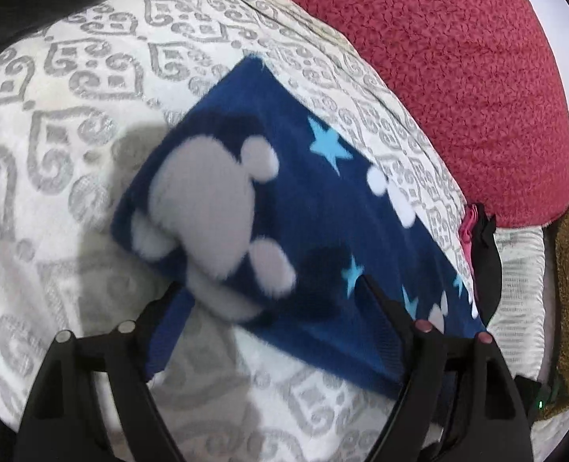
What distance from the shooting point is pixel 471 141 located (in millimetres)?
391

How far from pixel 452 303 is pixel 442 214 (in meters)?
0.200

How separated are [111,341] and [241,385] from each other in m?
0.081

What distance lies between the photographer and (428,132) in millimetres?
428

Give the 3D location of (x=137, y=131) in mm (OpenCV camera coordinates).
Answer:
(-90, -60, 119)

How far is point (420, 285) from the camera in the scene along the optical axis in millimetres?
224

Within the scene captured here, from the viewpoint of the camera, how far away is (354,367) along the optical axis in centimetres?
15.1

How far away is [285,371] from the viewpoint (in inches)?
5.19

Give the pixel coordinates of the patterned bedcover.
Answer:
[68,83]

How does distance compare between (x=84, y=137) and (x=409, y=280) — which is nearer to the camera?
(x=84, y=137)

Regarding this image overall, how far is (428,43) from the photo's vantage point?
0.275 metres

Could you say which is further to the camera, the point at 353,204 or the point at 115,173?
the point at 353,204

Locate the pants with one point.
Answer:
(285, 217)

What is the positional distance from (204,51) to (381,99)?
0.316 metres

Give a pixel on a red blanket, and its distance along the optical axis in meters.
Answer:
(442, 64), 0.296 meters

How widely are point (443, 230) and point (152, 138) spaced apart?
1.536 feet

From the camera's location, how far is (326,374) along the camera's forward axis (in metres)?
0.148

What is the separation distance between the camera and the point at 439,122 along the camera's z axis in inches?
15.62

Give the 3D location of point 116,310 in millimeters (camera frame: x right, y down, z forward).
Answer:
(-78, 38, 89)

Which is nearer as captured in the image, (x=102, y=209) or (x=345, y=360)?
(x=102, y=209)
